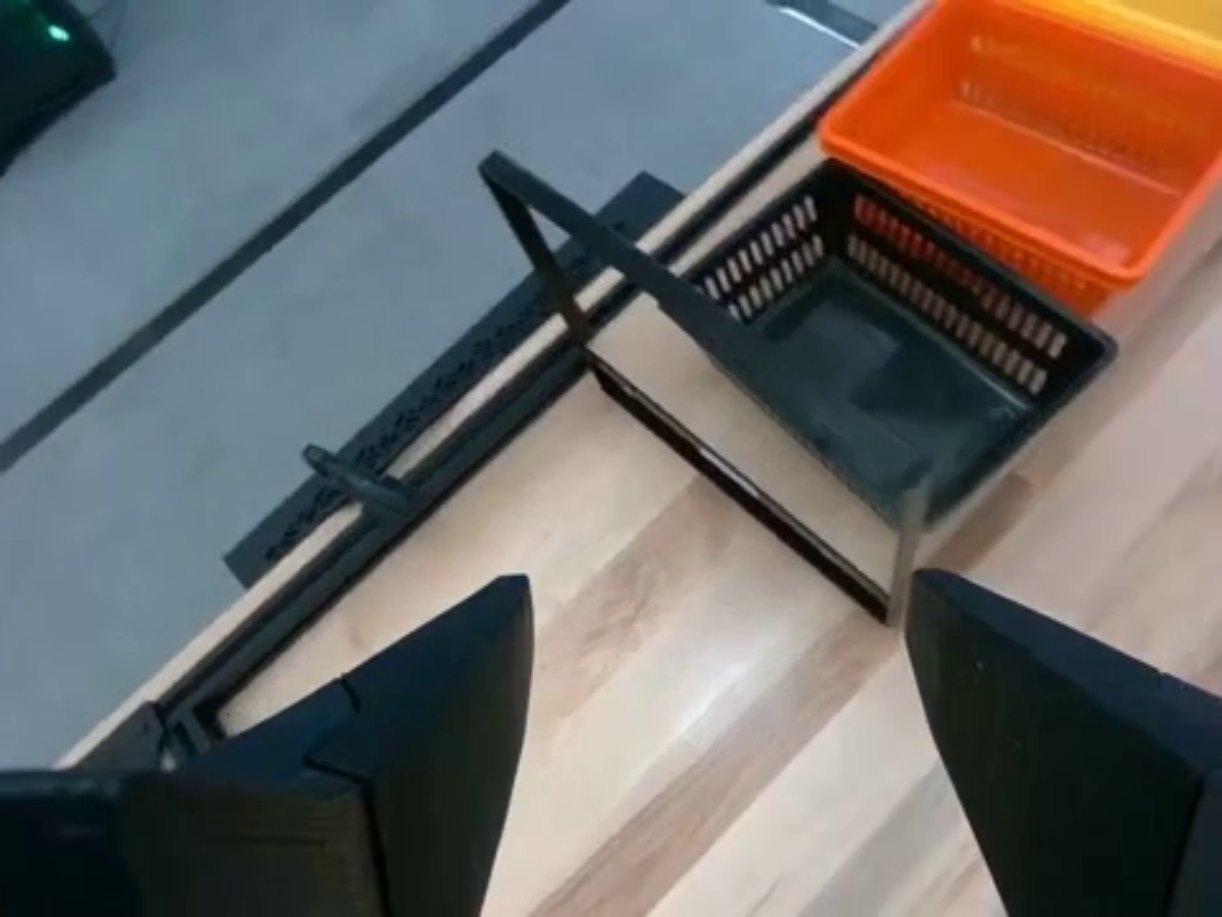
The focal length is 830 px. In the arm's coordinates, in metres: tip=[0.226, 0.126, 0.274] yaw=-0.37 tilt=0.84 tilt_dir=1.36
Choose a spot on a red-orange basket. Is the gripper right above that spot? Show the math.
Red-orange basket: pixel (1060, 138)
Going straight down, the gripper lands at: (781, 806)
Offset right in the picture ≈ 0.171 m
Offset up in the picture ≈ 0.312 m
Picture right, in the arm's axes = (cos(yaw), sin(yaw)) = (cos(-0.37), sin(-0.37)) = (0.932, -0.362)
Picture up, in the arm's axes = (-sin(yaw), cos(yaw)) = (0.362, 0.932)
Move = offset right × picture right + offset up × picture up = 0.171 × (0.932, -0.362) + 0.312 × (0.362, 0.932) = (0.272, 0.229) m
New position = tip + move = (0.226, 0.126) + (0.272, 0.229) = (0.498, 0.355) m
Length of the move = √(0.272² + 0.229²) = 0.356 m
Lined up (within 0.02 m)? 0.356 ≥ 0.02, so no
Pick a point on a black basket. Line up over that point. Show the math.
Black basket: pixel (902, 352)
Going straight down, the gripper lands at: (781, 806)
Offset right in the picture ≈ 0.076 m
Offset up in the picture ≈ 0.200 m
Picture right, in the arm's axes = (cos(yaw), sin(yaw)) = (cos(-0.37), sin(-0.37)) = (0.932, -0.362)
Picture up, in the arm's axes = (-sin(yaw), cos(yaw)) = (0.362, 0.932)
Move = offset right × picture right + offset up × picture up = 0.076 × (0.932, -0.362) + 0.200 × (0.362, 0.932) = (0.143, 0.159) m
New position = tip + move = (0.226, 0.126) + (0.143, 0.159) = (0.369, 0.285) m
Length of the move = √(0.143² + 0.159²) = 0.214 m
Lined up before the move (within 0.02 m)? 0.214 ≥ 0.02, so no
